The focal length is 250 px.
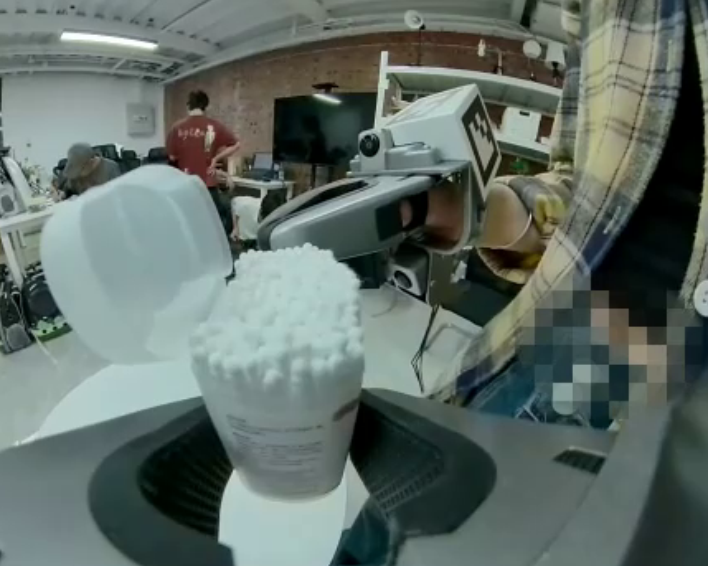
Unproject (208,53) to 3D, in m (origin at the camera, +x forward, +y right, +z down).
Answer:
(2.513, -1.987, -3.572)

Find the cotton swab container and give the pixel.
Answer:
(283,433)

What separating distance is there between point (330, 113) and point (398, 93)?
681 millimetres

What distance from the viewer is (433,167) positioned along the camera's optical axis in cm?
15.2

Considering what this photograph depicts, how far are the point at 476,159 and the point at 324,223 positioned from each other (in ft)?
0.387

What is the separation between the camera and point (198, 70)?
269.4cm

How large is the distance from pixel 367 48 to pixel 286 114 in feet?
3.843

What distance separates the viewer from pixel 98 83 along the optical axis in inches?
77.96

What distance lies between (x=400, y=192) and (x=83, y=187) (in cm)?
216.5

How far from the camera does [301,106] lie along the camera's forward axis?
2.200m

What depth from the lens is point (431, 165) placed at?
0.155m

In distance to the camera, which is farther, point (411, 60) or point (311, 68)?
point (311, 68)

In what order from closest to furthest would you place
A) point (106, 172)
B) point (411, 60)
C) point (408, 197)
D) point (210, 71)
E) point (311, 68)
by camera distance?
point (408, 197), point (106, 172), point (411, 60), point (311, 68), point (210, 71)

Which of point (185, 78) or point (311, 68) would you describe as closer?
point (311, 68)

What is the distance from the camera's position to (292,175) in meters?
2.865

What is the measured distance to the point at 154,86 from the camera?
294.5 centimetres

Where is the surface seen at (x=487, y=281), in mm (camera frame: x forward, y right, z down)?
(1673, 904, -6)

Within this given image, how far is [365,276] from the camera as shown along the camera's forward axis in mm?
201
